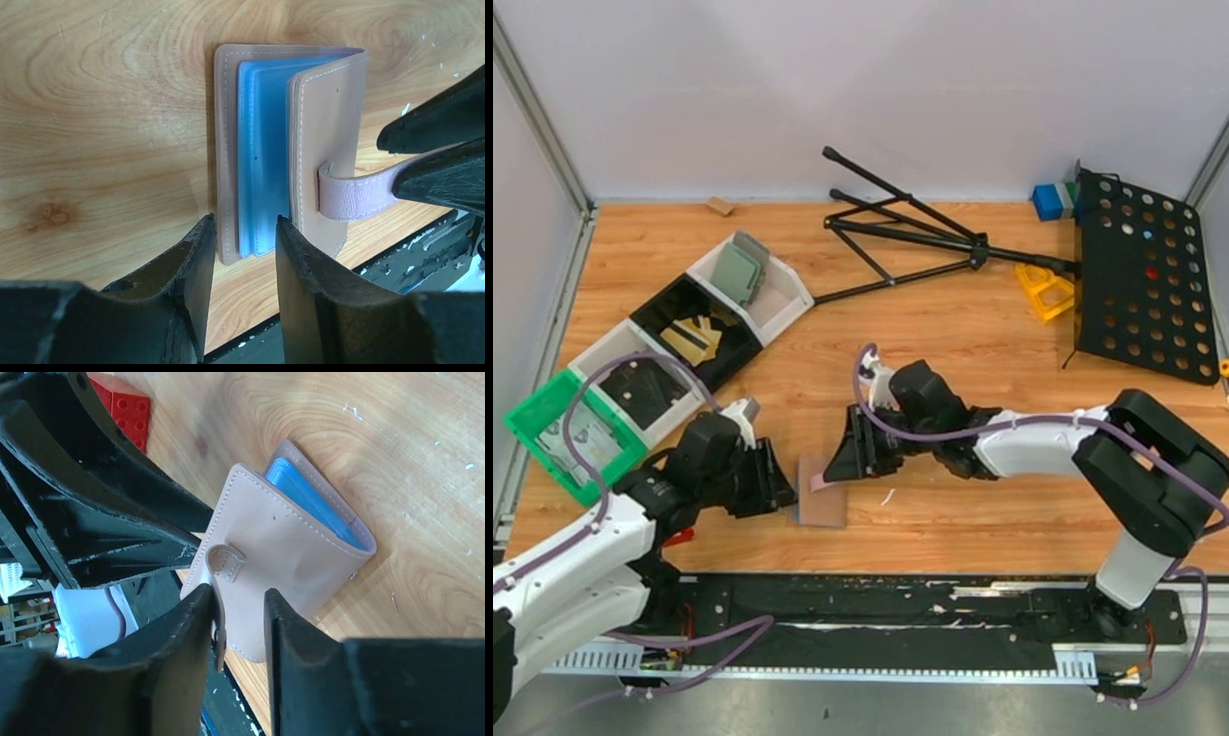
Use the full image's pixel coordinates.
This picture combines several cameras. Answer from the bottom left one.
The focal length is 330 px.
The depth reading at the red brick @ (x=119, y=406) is 27.3 centimetres.
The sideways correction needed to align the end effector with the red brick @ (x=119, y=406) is 10.6 centimetres left.
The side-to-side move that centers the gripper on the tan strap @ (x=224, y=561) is 0.8 centimetres left.
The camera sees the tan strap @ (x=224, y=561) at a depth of 16.8 centimetres.
